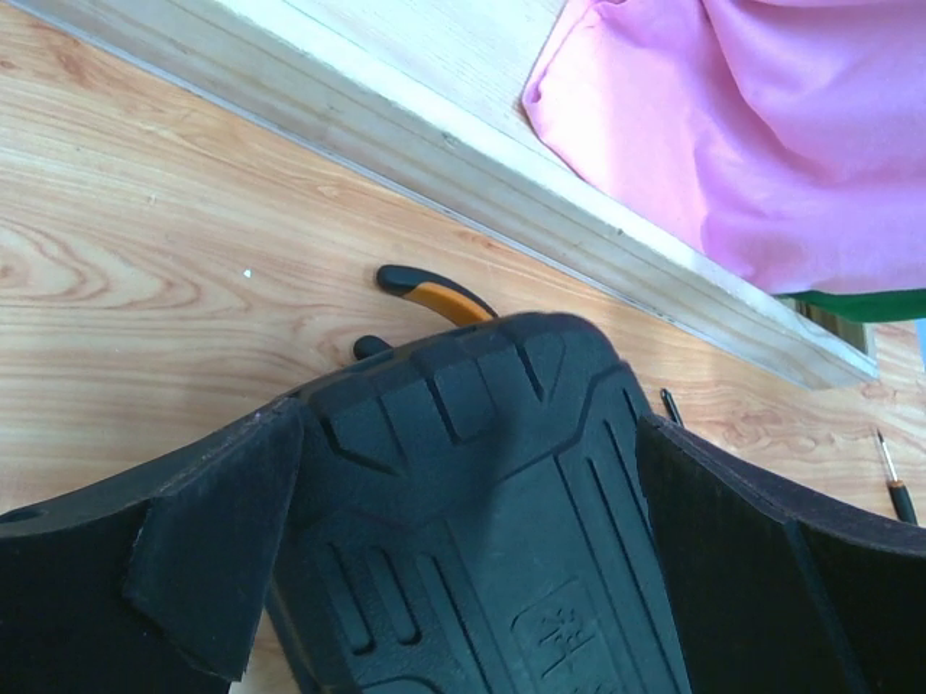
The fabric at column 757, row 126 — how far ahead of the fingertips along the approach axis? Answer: around 29.6cm
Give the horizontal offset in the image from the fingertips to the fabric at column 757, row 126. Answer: 19.4cm to the right
